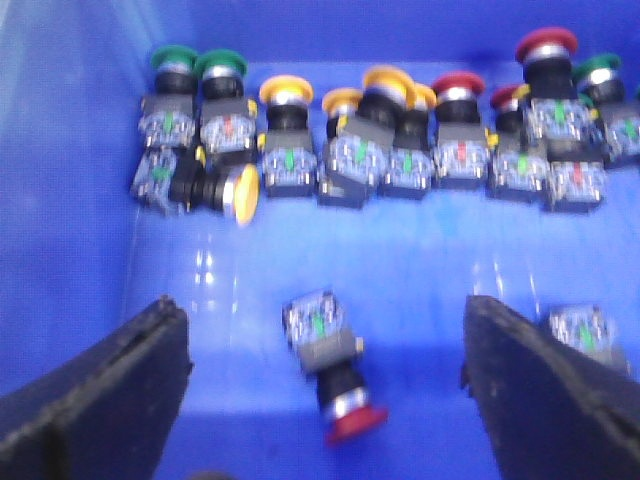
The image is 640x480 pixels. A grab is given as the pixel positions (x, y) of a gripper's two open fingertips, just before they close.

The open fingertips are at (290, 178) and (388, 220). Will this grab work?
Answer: No

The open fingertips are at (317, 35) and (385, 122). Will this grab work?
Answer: No

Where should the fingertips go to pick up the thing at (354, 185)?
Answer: [[324, 122], [407, 154]]

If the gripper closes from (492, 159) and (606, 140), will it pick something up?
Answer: Yes

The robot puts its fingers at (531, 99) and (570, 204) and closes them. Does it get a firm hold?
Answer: No

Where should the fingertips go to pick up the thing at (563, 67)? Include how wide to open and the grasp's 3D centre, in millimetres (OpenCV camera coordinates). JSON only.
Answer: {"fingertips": [[499, 58], [576, 159]], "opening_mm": 90, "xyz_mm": [147, -76, 337]}

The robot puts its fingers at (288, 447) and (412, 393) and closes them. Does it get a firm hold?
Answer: Yes

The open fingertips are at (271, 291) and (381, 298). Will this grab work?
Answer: No

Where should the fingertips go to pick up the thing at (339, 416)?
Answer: [[285, 384], [377, 343]]

